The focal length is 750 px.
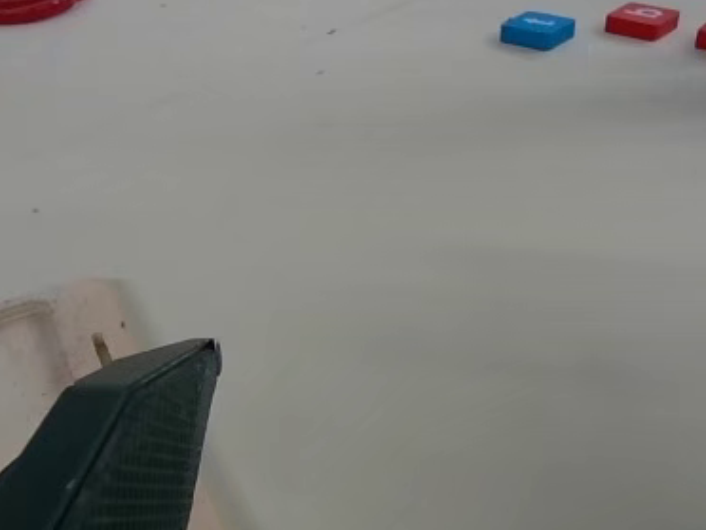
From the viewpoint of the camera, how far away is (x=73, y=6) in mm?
518

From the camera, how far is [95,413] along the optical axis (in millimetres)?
73

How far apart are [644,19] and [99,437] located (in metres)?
0.392

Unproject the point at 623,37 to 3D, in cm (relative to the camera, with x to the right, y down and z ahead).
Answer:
(14.3, -12.1, 39.6)

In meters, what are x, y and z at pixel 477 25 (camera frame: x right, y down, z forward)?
(0.069, -0.133, 0.425)

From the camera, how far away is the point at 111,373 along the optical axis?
0.278 feet

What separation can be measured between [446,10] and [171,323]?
0.305 meters

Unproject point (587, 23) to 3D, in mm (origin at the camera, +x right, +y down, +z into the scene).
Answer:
(130, -133, 416)

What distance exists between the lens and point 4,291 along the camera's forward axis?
0.791 ft

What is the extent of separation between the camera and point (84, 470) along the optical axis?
6.5 cm

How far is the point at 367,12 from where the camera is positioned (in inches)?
17.91

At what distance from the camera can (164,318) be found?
0.221m

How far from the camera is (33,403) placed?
19.3cm

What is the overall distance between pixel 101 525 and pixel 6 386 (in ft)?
0.494

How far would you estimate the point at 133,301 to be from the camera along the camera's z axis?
23.0cm

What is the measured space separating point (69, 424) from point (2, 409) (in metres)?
0.137
